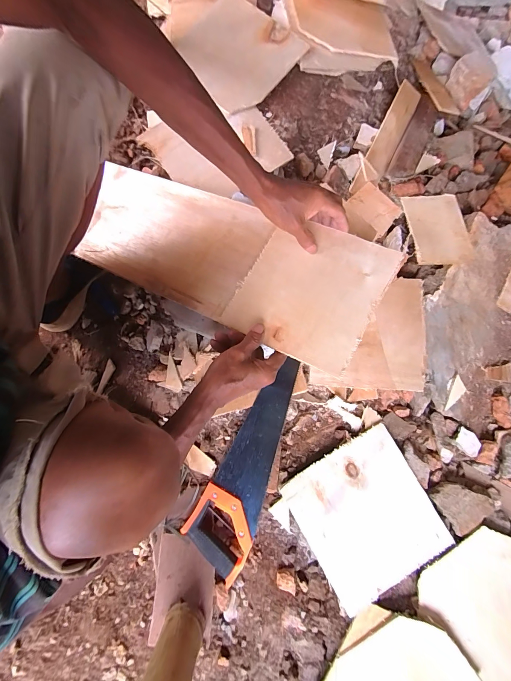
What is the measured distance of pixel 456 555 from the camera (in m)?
0.501

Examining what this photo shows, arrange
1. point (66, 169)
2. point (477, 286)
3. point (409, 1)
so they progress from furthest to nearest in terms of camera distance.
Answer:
point (409, 1), point (477, 286), point (66, 169)

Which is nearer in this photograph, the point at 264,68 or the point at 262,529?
the point at 262,529

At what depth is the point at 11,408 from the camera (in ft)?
0.762

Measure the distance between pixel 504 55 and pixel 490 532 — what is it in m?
1.084

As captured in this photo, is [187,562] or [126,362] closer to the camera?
[187,562]

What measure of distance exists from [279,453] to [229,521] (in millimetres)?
155

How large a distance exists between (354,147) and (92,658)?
3.581ft

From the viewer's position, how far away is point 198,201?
55.5 centimetres

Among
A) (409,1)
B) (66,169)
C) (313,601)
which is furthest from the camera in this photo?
(409,1)

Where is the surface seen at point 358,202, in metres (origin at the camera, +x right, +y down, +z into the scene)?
(0.216, -0.291, 0.635)

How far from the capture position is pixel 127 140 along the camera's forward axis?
0.653m

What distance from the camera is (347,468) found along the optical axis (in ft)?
1.694

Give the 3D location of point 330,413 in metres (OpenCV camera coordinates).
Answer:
(0.138, 0.133, 0.550)

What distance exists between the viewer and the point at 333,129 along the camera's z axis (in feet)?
2.159

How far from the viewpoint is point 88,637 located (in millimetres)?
517

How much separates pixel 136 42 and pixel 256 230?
0.266 m

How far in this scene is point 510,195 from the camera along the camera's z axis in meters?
0.654

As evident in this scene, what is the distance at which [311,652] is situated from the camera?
19.42 inches

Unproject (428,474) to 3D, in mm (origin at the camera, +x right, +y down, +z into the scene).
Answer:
(301, 234, 525)

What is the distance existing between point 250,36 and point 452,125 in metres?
0.505

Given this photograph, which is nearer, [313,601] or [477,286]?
[313,601]

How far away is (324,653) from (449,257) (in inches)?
28.27
